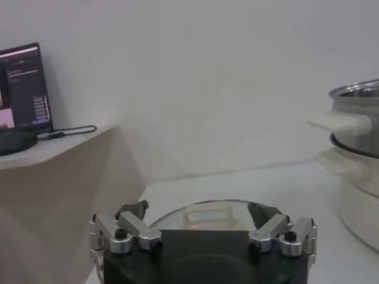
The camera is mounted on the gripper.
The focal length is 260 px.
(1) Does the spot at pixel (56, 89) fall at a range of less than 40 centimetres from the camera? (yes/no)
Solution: no
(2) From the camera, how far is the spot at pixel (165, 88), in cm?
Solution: Depth: 73.7 centimetres.
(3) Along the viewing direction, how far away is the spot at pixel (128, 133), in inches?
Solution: That's 30.9 inches.
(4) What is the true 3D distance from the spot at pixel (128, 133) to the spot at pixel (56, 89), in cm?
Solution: Best guess: 26.2 centimetres.
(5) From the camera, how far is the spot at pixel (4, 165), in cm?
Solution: The spot at pixel (4, 165) sits about 44.3 centimetres away.
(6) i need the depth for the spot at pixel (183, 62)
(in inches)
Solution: Looks like 28.1 inches.
